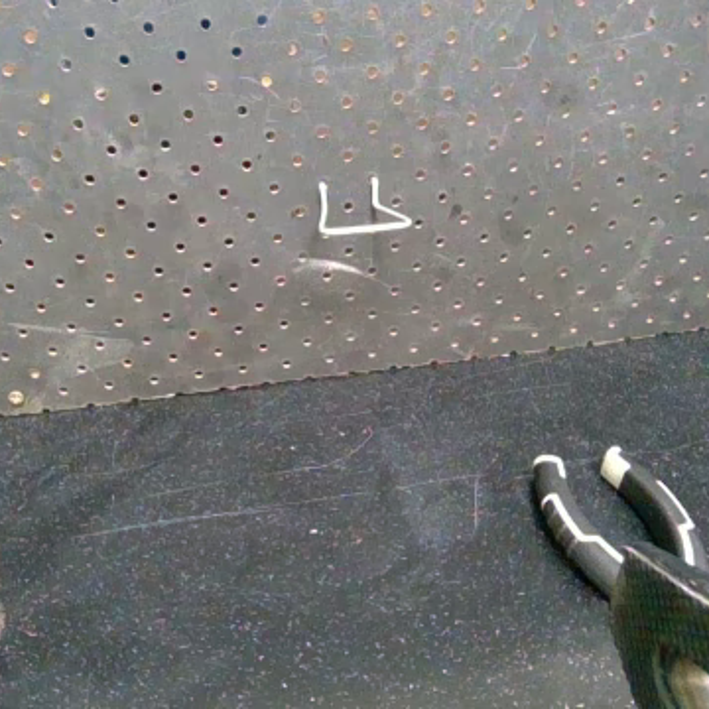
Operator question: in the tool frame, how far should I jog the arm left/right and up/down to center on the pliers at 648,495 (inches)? You'd move 6.4 in right and 4.4 in down.
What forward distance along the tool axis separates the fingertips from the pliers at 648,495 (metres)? 0.167 m along the approach axis.
